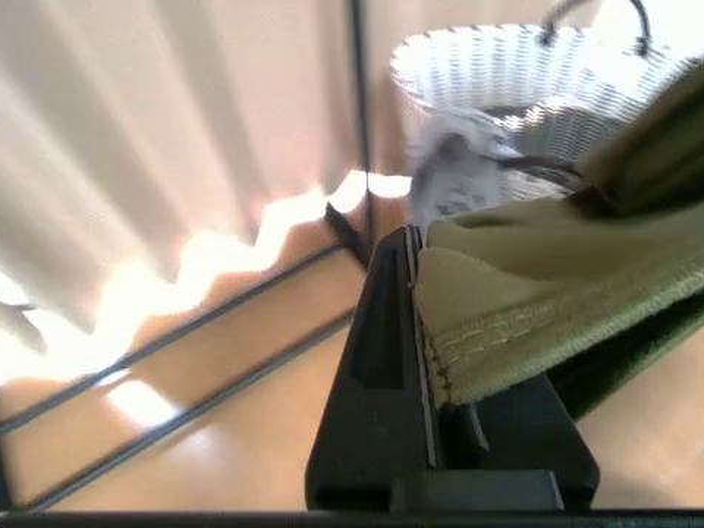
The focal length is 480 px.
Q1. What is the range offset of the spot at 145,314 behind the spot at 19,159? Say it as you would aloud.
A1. Thirty-three centimetres

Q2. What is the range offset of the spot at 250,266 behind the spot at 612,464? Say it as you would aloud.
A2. Twenty-seven centimetres

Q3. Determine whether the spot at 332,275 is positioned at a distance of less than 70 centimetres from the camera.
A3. No

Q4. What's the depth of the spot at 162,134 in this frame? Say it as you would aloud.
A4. Seventy-six centimetres

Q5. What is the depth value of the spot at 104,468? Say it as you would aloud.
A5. Eighty-five centimetres

